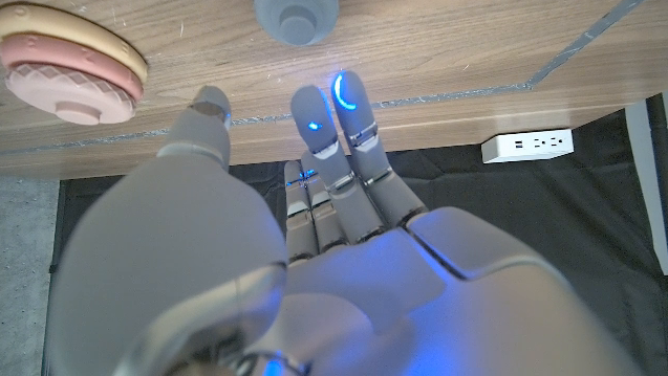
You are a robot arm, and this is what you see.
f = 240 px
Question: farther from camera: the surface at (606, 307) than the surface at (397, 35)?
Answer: Yes

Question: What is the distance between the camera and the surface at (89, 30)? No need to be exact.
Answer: Its depth is about 7 in.

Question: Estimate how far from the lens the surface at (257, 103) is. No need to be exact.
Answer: The depth is 13 in.

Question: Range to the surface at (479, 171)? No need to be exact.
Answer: About 22 in from the camera.

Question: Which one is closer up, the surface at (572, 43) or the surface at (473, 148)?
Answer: That would be the surface at (572, 43).

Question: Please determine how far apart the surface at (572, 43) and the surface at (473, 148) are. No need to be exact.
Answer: I'd say 14 in.

